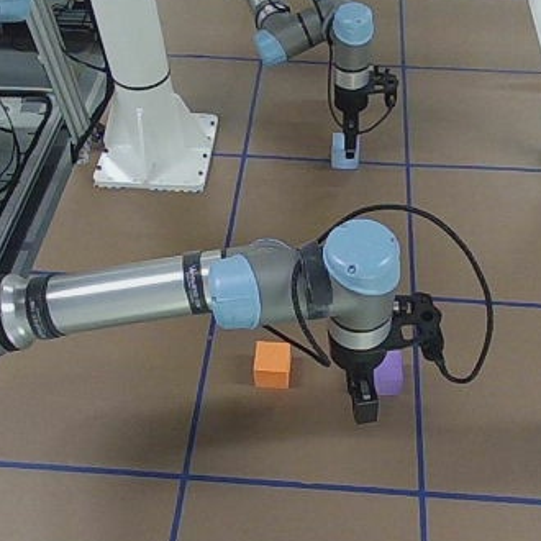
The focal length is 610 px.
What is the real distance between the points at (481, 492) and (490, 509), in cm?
2.9
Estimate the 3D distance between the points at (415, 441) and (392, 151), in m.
0.760
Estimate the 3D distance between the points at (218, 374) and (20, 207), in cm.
165.4
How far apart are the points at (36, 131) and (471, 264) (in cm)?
210.7
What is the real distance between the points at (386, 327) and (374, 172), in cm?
85.5
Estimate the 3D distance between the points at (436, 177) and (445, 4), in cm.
79.0
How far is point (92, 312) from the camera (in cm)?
72.2
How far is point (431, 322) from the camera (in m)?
0.717
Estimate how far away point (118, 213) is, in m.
1.369
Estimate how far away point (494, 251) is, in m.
1.307
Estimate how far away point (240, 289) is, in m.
0.597
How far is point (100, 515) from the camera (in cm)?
98.2
